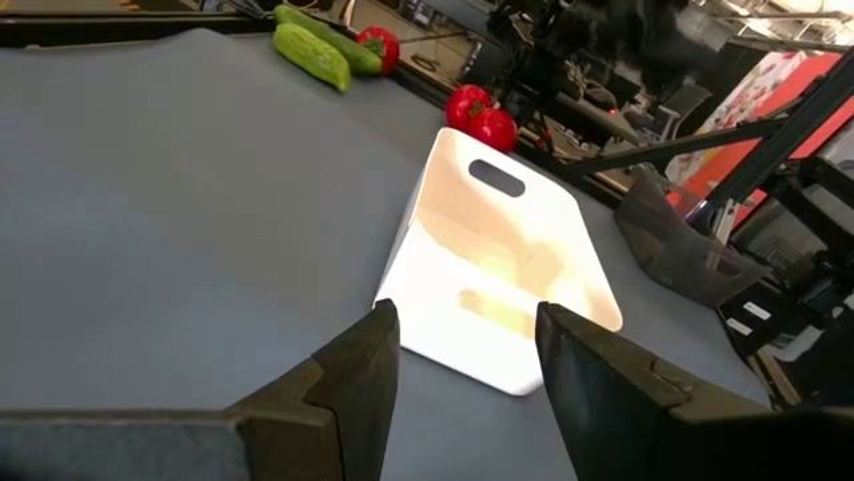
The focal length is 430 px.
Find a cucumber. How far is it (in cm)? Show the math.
Position in the image: (303, 48)
Edge pixels: (276, 30), (350, 80)
Size in pixels = √((350 − 276)² + (80 − 30)²) = 89 px
Physical size ≈ 11.4 cm
Distance = focal length × physical size ÷ size in pixels = 430 × 11.4 ÷ 89 = 55.1 cm
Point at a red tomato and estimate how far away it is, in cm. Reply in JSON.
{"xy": [378, 39], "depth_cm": 67.6}
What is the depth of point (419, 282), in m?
0.236
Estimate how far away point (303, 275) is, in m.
0.273
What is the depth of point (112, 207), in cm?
24.7
